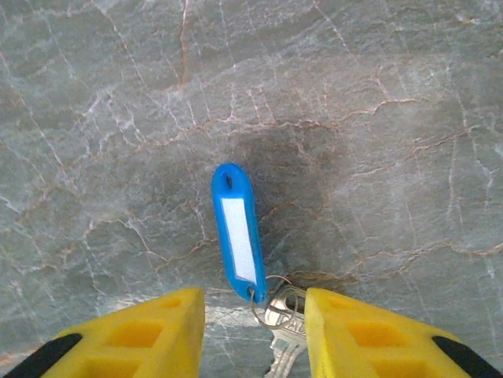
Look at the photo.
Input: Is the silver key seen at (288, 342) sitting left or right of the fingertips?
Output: Right.
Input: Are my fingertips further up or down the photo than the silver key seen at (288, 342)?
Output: Up.
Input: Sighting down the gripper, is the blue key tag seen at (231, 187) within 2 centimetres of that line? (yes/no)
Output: No.
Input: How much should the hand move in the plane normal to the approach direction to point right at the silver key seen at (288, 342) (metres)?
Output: Right: 0.012 metres, down: 0.031 metres.
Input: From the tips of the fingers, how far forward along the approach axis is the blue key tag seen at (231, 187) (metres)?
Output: Roughly 0.016 metres.
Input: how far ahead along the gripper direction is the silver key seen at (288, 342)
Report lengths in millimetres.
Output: Roughly 9 millimetres.
